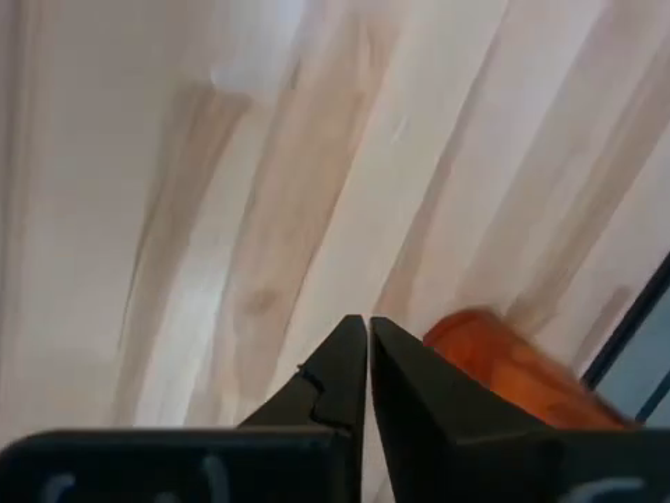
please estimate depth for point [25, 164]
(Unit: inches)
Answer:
7.3 in
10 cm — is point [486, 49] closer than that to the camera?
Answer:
no
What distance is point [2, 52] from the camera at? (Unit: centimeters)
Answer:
16.5 cm
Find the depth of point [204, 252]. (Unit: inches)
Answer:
8.9 in
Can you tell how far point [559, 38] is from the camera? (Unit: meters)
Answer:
0.225 m
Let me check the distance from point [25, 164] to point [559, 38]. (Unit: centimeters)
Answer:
25.2 cm
